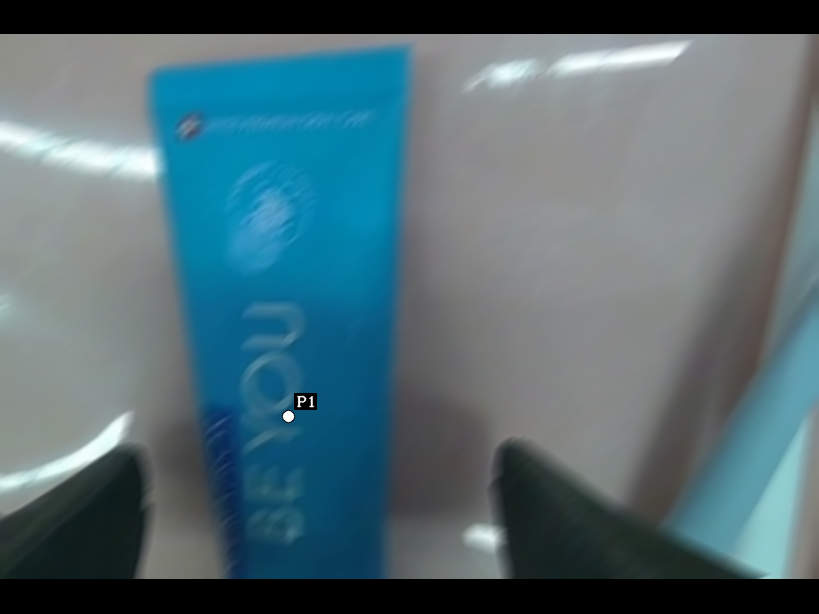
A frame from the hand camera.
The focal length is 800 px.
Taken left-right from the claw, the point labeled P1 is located 0.4 cm left.
